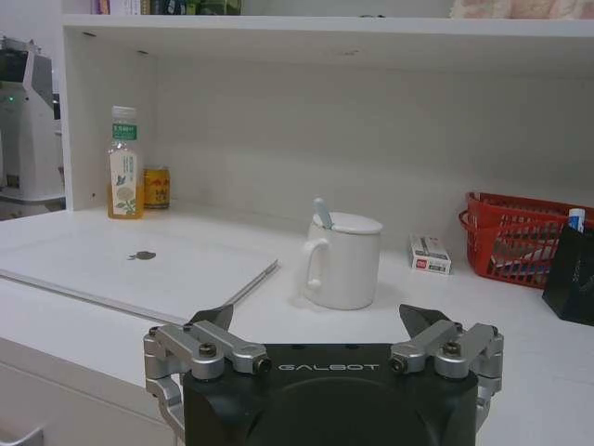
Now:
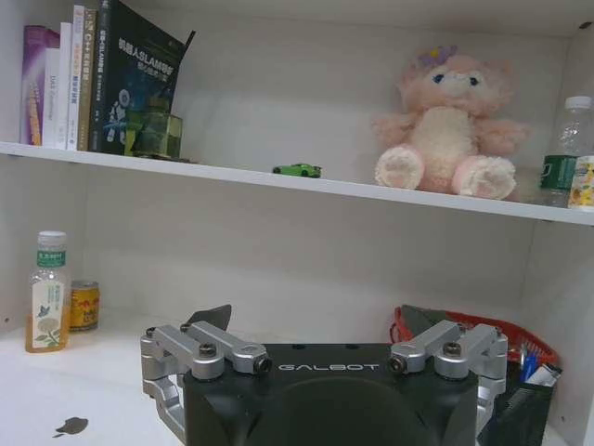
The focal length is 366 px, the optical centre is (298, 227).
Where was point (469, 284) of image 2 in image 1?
[558, 167]
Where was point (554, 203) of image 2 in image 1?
out of view
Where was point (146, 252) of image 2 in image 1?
[211, 143]
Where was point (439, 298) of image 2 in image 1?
[519, 184]
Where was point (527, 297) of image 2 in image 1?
out of view
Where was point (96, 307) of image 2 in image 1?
[167, 188]
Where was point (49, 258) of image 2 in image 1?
[122, 131]
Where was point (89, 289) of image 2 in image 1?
[160, 169]
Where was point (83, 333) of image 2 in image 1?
[157, 210]
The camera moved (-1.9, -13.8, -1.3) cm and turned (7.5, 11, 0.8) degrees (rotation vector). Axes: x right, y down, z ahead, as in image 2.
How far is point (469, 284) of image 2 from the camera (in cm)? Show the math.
In image 1: (558, 167)
Lens distortion: small
Without the rotation = (558, 167) rotated by (-7.5, -11, -0.8) degrees = (461, 217)
Parallax in y = 217 - 284 = -67 px
Pixels from centre = 217 - 227 = -10 px
Depth = (focal length × move down - pixels from centre × move ahead) / parallax = (366 × (-13.8) - (-10) × (-1.3)) / (-67) = (-5050.8 - 13) / (-67) = -5063.8 / (-67) = 75.6 cm
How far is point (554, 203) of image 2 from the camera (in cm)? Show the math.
In image 1: out of view, so can't triangulate
Depth by eye ≈ 57.9 cm
